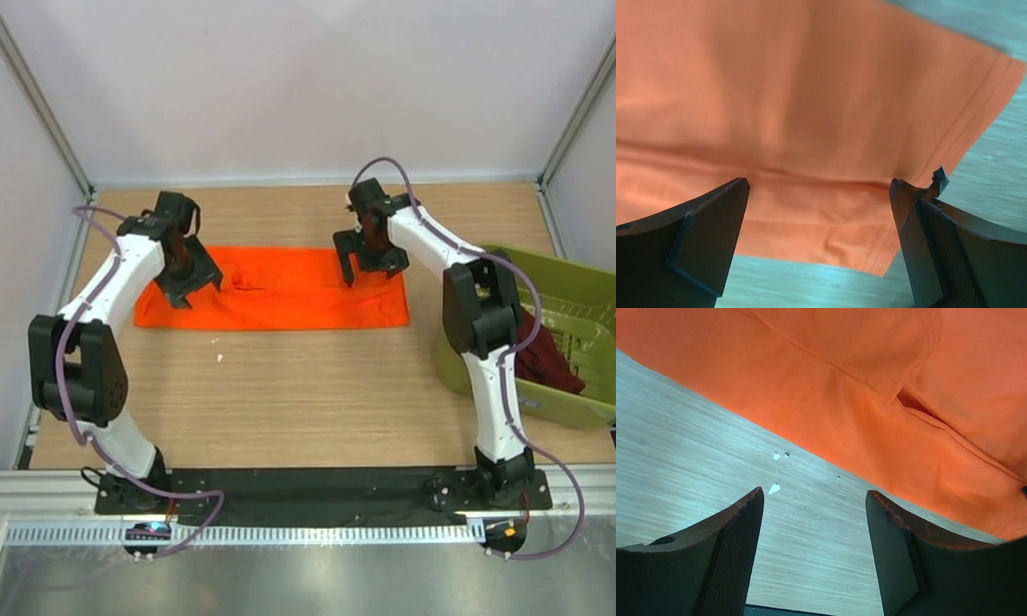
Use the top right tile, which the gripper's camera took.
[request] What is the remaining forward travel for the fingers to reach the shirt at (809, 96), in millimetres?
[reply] Around 36 millimetres.
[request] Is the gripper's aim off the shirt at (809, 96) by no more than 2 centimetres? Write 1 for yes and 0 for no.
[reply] 0
